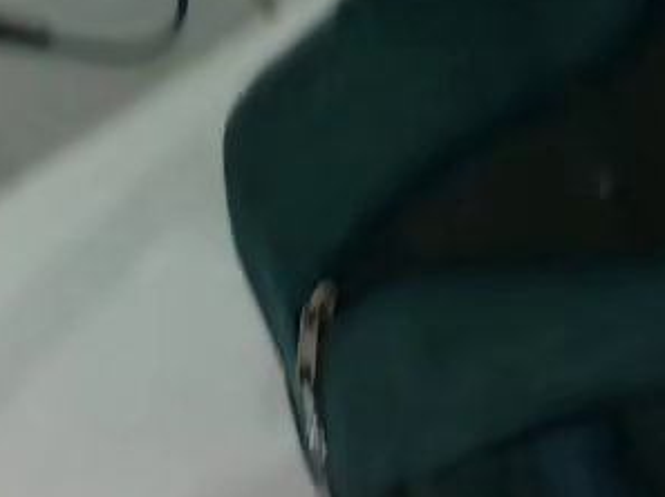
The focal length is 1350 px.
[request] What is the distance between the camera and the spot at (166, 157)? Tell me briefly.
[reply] The spot at (166, 157) is at a depth of 69.0 cm.
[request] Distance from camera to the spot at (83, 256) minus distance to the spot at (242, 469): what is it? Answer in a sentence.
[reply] Along the optical axis, the spot at (83, 256) is offset behind the spot at (242, 469) by 15.4 cm.
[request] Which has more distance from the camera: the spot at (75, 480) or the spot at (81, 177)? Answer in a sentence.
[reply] Comparing how far the spot at (81, 177) and the spot at (75, 480) are from the camera, the farther is the spot at (81, 177).
